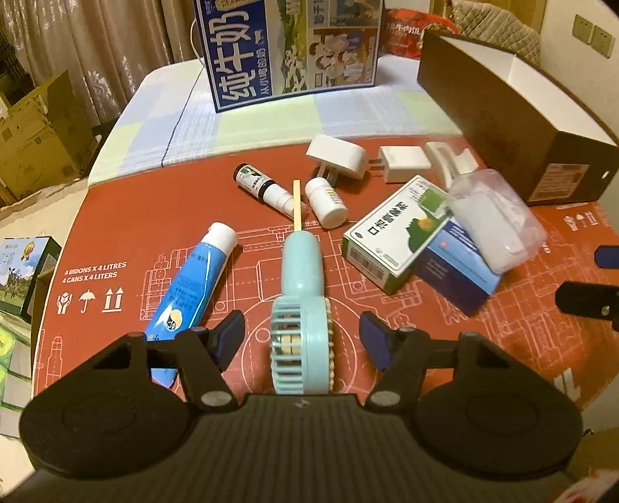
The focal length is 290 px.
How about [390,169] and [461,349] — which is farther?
[390,169]

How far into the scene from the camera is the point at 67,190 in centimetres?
74.3

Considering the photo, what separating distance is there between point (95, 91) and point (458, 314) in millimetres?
1878

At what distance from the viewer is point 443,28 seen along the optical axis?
18.65 inches

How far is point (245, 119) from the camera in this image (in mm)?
389

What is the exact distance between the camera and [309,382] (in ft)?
0.465

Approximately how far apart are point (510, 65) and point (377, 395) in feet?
2.309

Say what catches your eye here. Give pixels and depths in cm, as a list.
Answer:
- mint handheld fan (300, 310): 15.7 cm

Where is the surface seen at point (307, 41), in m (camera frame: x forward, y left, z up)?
(0.347, -0.008, 0.300)

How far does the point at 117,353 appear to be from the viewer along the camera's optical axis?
0.075 meters

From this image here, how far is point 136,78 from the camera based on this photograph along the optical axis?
3.924ft

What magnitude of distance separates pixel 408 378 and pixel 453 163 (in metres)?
0.295

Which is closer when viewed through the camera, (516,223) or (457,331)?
(516,223)

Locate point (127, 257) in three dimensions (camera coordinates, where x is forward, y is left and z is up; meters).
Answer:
(0.258, 0.179, -0.012)

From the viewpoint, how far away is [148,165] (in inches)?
13.40

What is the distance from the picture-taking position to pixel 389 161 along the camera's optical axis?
0.950 feet

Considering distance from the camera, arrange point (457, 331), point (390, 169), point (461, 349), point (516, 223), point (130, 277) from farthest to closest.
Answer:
1. point (390, 169)
2. point (130, 277)
3. point (457, 331)
4. point (516, 223)
5. point (461, 349)

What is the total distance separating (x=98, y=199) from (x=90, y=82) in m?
1.489
